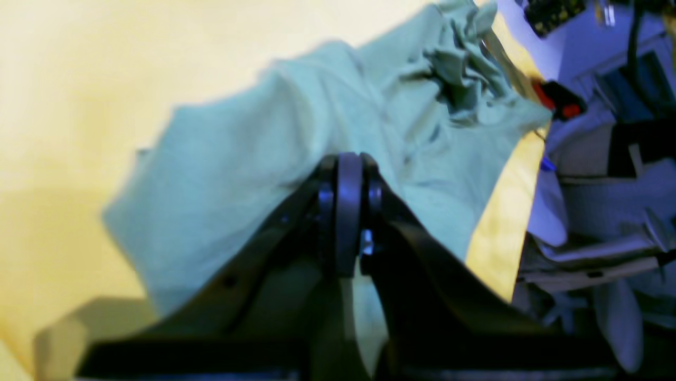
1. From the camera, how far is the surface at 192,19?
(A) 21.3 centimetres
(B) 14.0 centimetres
(B) 14.0 centimetres
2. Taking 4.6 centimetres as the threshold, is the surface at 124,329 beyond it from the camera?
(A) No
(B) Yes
(B) Yes
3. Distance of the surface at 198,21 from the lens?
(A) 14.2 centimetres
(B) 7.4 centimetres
(A) 14.2 centimetres
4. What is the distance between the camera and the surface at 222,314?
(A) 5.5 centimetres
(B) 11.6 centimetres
(A) 5.5 centimetres
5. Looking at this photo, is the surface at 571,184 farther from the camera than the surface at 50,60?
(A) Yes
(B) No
(A) Yes
